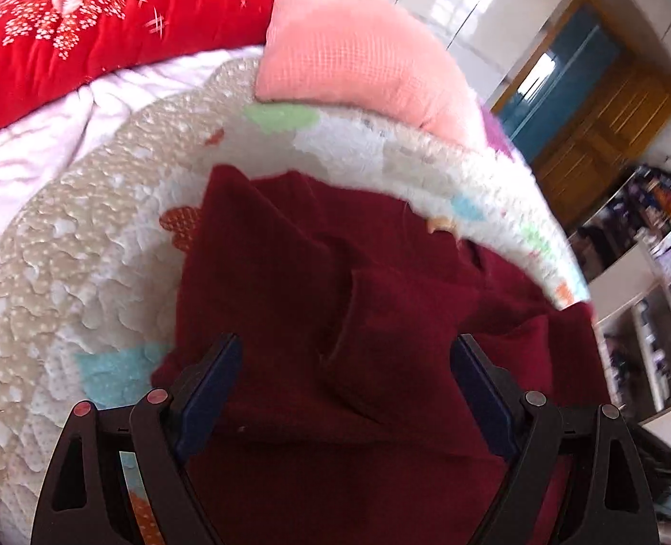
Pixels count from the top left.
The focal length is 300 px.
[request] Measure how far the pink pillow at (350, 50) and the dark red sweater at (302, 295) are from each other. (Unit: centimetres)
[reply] about 30.7 cm
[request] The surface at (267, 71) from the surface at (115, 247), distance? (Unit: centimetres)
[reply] about 25.0 cm
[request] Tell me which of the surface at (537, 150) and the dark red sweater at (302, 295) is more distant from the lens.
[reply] the surface at (537, 150)
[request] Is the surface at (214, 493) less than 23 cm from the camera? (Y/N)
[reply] Y
